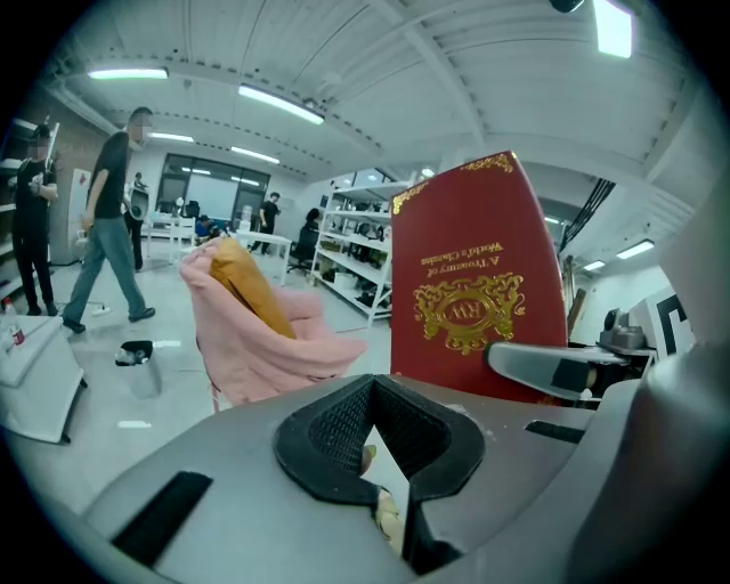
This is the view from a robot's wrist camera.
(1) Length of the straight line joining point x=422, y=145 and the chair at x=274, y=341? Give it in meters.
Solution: about 3.13 meters
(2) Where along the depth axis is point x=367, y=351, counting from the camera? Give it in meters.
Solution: about 1.63 meters
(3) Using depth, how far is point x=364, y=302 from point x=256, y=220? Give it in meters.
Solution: about 5.03 meters
